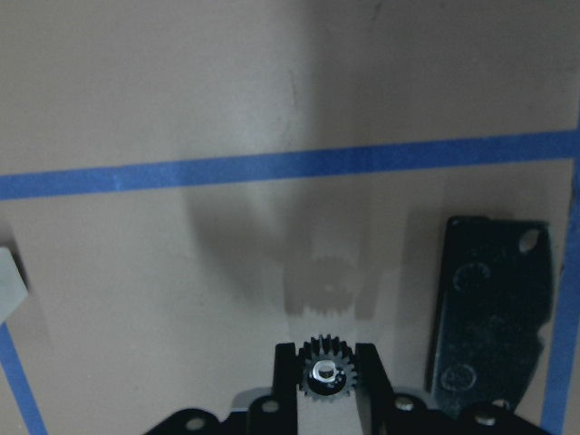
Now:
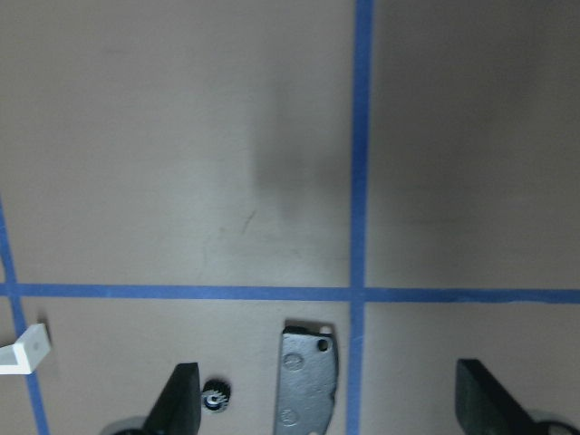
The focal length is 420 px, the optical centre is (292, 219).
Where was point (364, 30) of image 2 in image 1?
out of view
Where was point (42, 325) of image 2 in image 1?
[6, 252]
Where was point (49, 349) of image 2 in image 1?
[26, 294]
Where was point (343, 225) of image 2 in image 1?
out of view
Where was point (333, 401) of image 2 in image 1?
[538, 344]
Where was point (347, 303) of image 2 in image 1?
[569, 161]
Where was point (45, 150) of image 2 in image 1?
out of view
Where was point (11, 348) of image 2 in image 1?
out of view
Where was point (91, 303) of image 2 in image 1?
[90, 204]
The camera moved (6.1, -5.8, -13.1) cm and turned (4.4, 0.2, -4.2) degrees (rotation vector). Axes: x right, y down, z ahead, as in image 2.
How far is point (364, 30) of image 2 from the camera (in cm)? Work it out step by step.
Same point in image 1: out of view, so can't triangulate
Depth by eye ≈ 23.3 cm
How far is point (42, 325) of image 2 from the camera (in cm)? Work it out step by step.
Same point in image 1: (6, 252)
Lens distortion: small
Corrected for the turn = (6, 252) rotated by (-4.4, -0.2, 4.2) degrees = (-1, 263)
Parallax in y = 263 − 325 = -62 px
Pixels from centre = 263 − 219 = 44 px
Depth = (focal length × move down − pixels from centre × move ahead) / parallax = (420 × (-5.8) − 44 × (-13.1)) / (-62) = (-2436 − (-576.4)) / (-62) = -1859.6 / (-62) = 30.0 cm
